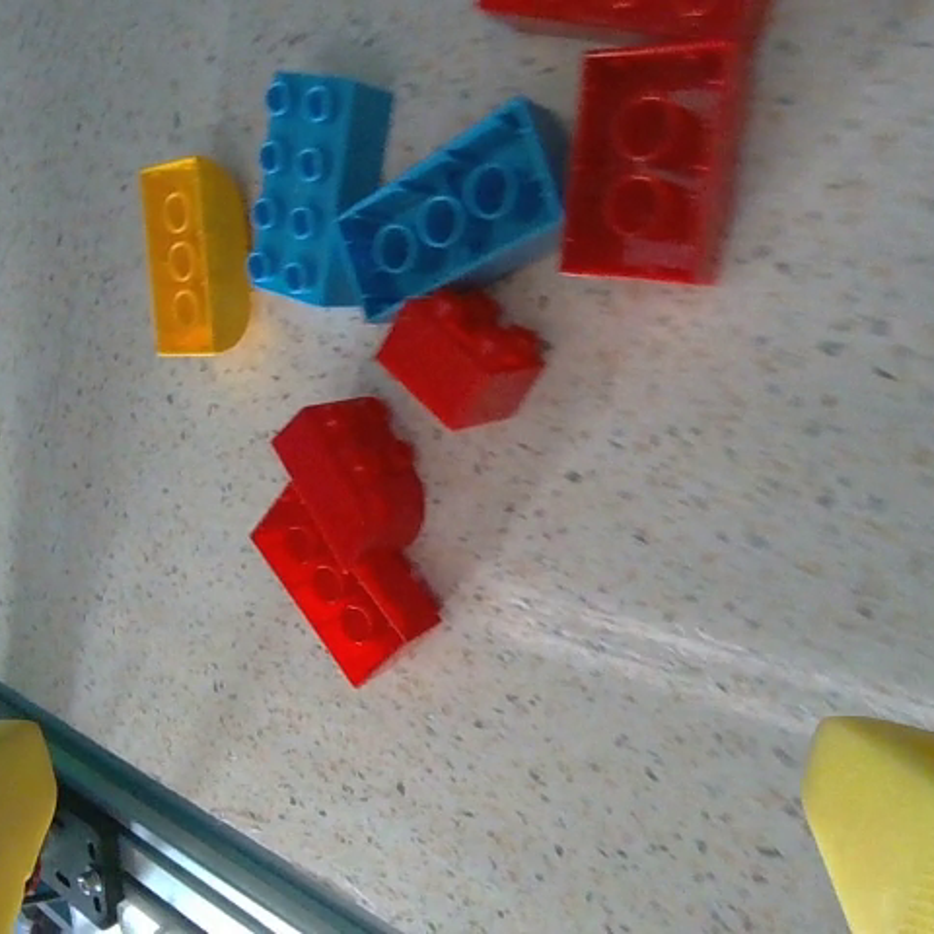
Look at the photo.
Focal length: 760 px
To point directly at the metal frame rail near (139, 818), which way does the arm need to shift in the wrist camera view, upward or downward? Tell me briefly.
Down, toward the metal frame rail near (139, 818).

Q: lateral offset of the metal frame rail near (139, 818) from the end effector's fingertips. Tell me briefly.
Roughly 145 millimeters to the left.

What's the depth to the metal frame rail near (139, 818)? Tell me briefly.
It's roughly 393 millimeters from the lens.

